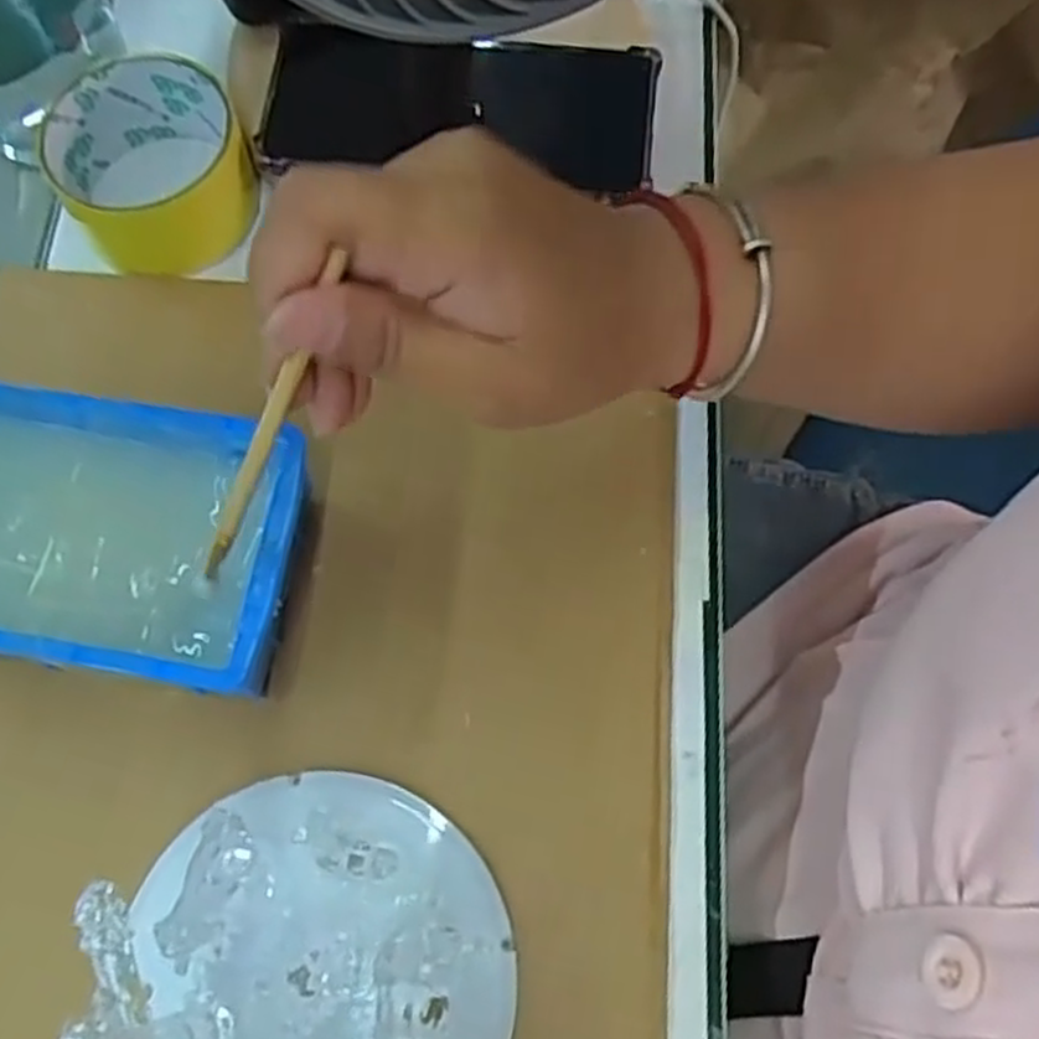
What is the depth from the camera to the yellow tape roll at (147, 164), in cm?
41.6
